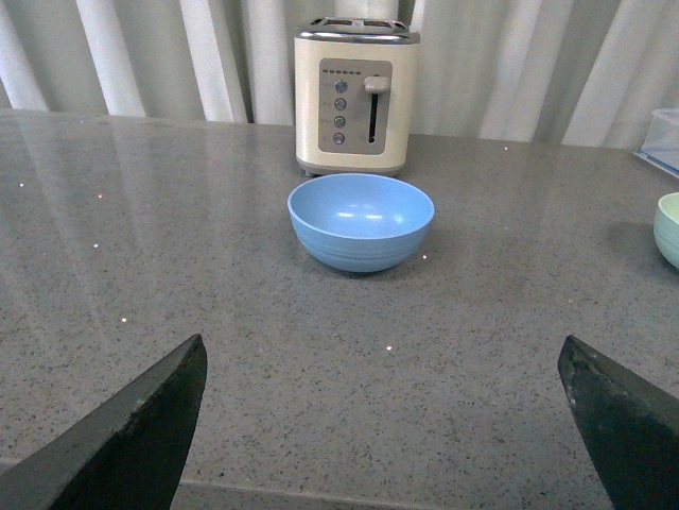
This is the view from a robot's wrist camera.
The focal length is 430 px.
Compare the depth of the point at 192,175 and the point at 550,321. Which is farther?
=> the point at 192,175
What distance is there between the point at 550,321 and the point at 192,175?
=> 19.0in
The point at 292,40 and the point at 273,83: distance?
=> 3.1in
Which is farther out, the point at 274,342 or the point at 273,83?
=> the point at 273,83
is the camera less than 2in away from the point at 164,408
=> no
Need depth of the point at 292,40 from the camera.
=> 29.3in
